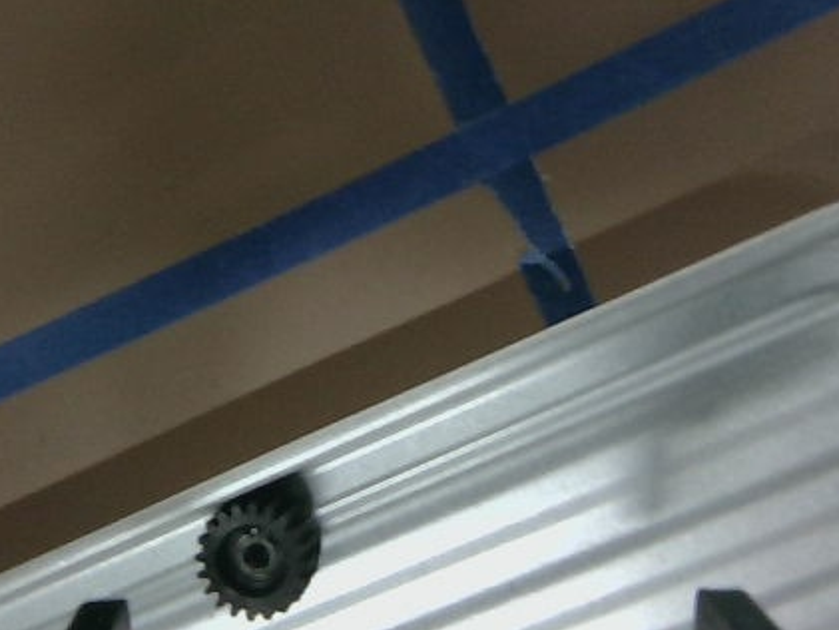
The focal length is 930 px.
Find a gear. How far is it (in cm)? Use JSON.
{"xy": [262, 547], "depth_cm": 16.8}
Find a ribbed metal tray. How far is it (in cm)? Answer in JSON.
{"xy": [748, 423], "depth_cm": 16.6}
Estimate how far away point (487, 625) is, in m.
0.176
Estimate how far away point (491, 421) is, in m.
0.169
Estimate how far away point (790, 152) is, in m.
0.160
